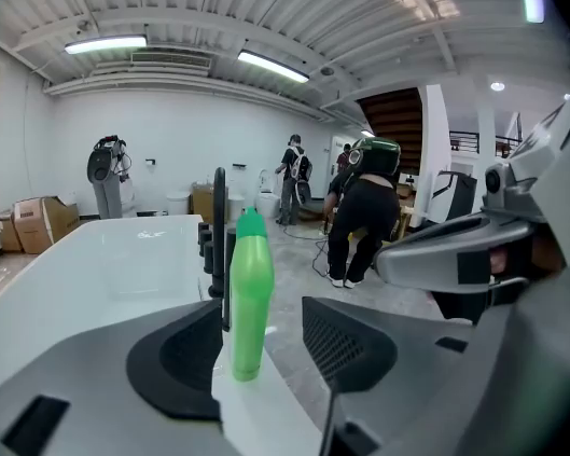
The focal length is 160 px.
Operator: Can you tell how far the point at column 342, row 261 is from the camera?
Robot: 4.3 ft
Operator: Compute the depth of the point at column 224, row 162 in camera coordinates.
Robot: 9.7 ft
Operator: How far off is the point at column 327, row 174 from whoever took this picture?
Robot: 14.7 ft
Operator: Tell me which of the point at column 192, row 132 and the point at column 265, row 129 sits nearer to the lens.
Robot: the point at column 192, row 132
Operator: Along the optical axis, what's the offset from the point at column 151, row 207 to the point at column 325, row 185?
Robot: 7.0 ft
Operator: In three-dimensional space, how far apart are the point at column 325, row 185 and the point at column 265, row 129?
Robot: 7.5 ft
